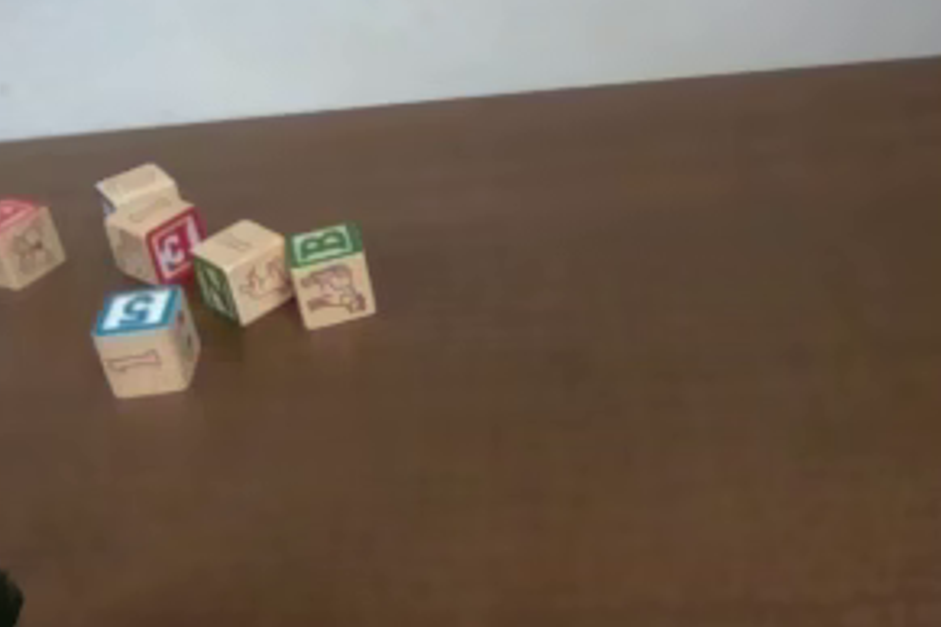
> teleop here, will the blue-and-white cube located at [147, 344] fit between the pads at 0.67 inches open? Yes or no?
No.
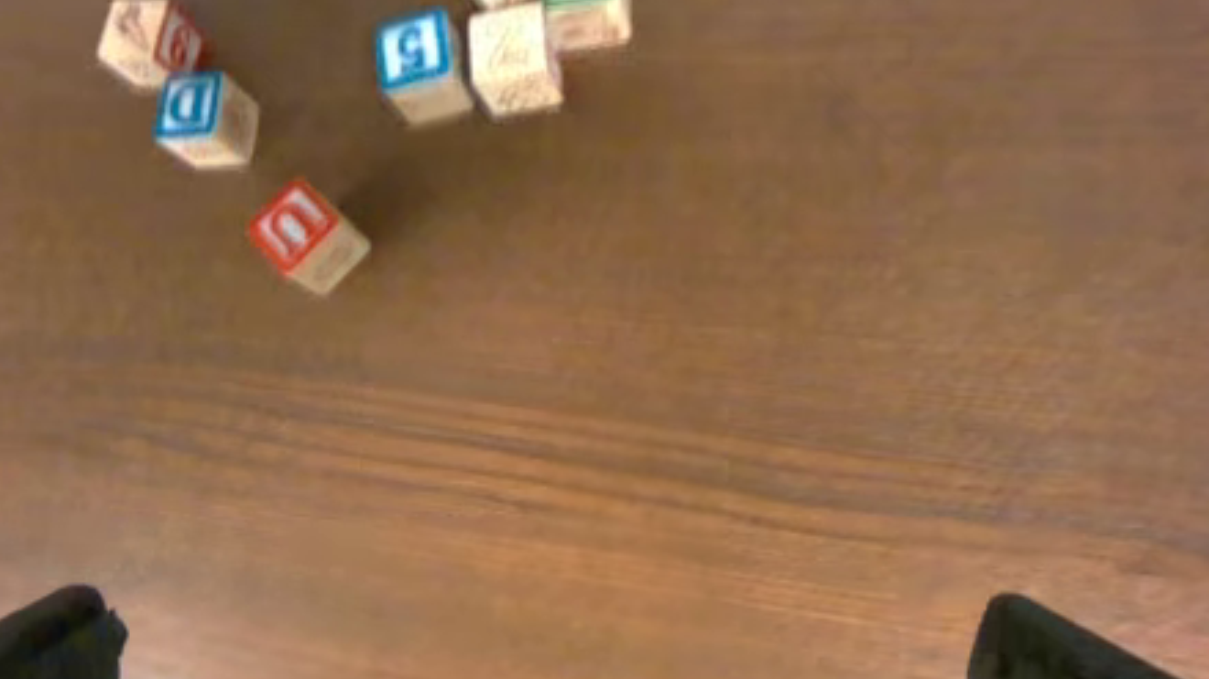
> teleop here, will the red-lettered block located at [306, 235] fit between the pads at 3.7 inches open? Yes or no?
Yes.
